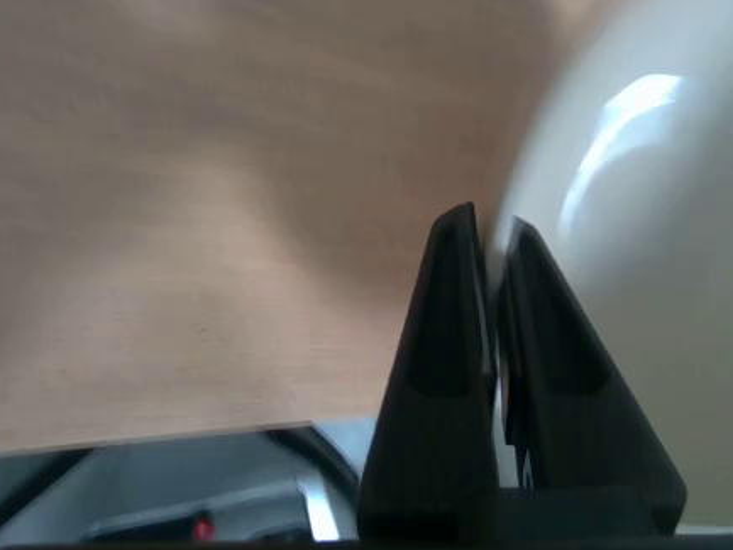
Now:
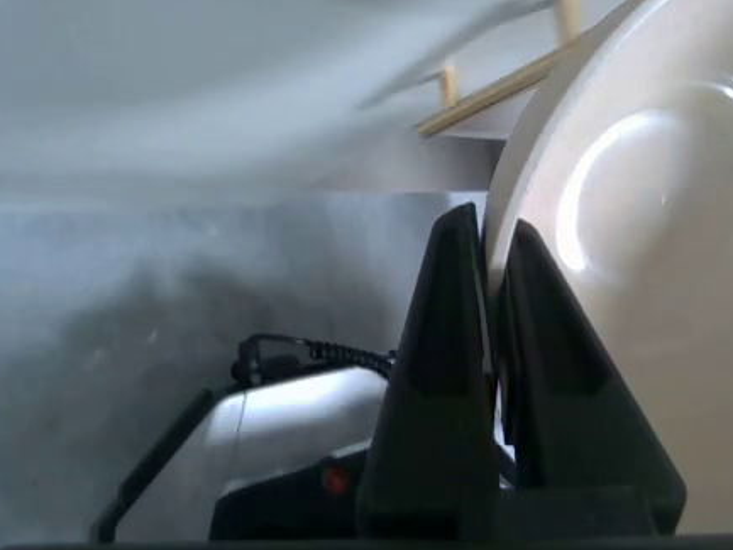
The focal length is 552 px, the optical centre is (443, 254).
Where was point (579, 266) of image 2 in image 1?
out of view
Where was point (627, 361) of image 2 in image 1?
out of view
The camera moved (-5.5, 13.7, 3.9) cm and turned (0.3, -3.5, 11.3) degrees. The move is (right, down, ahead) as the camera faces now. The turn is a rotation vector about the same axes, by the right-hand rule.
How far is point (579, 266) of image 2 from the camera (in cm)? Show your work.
Same point in image 1: out of view, so can't triangulate
Estimated depth ≈ 15.7 cm
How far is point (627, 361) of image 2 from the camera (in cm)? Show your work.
Same point in image 1: out of view, so can't triangulate
Estimated depth ≈ 15.8 cm
